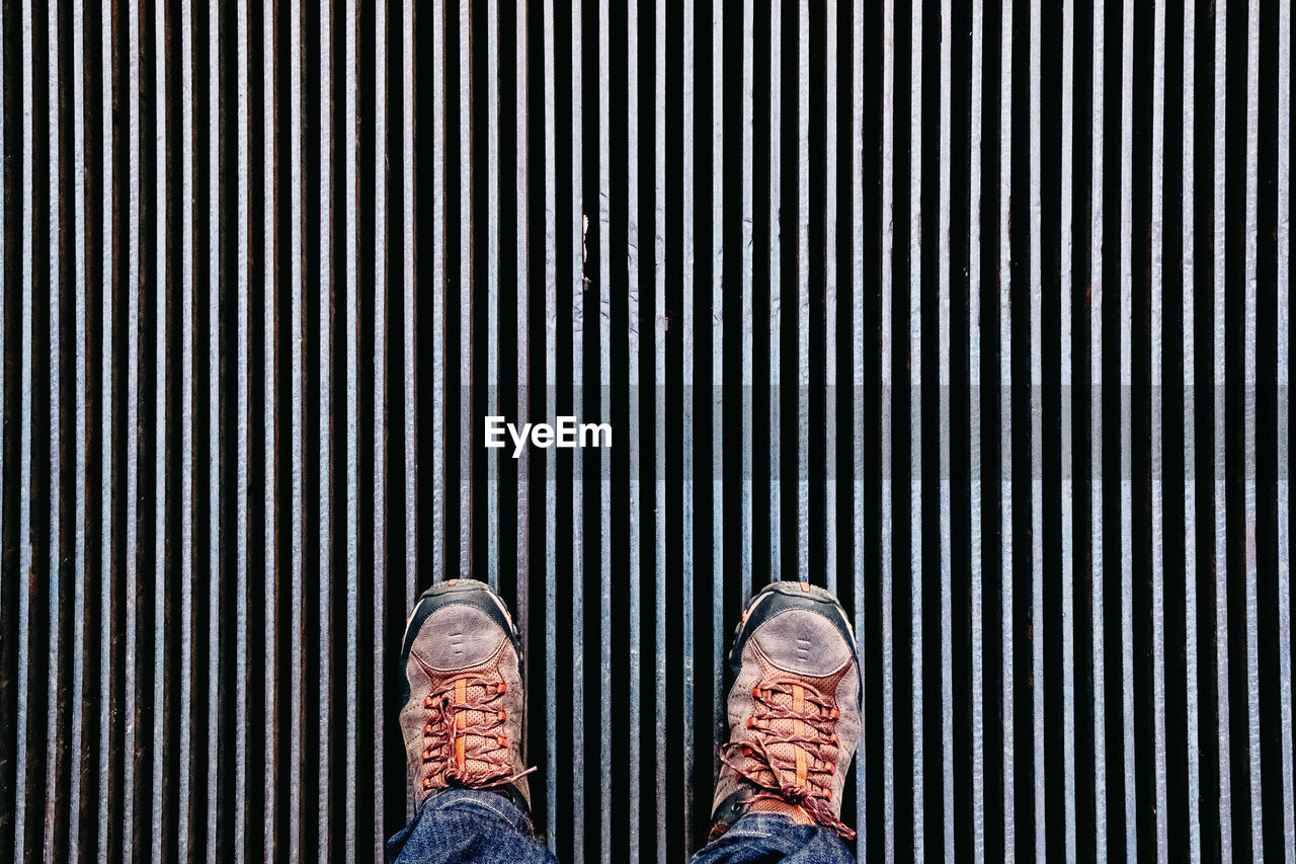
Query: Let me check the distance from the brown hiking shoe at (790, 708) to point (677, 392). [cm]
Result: My estimate is 28.0cm.
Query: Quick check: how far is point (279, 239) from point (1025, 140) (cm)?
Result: approx 62.6cm
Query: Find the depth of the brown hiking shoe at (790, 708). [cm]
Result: The brown hiking shoe at (790, 708) sits about 75.4cm away.
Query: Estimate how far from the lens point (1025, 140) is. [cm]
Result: The camera is 74.8cm from point (1025, 140).
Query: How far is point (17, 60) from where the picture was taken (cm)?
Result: Estimated at 75.6cm.
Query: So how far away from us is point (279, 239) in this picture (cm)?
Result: That's 75.9cm.
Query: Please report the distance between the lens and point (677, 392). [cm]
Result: Maybe 75.1cm.
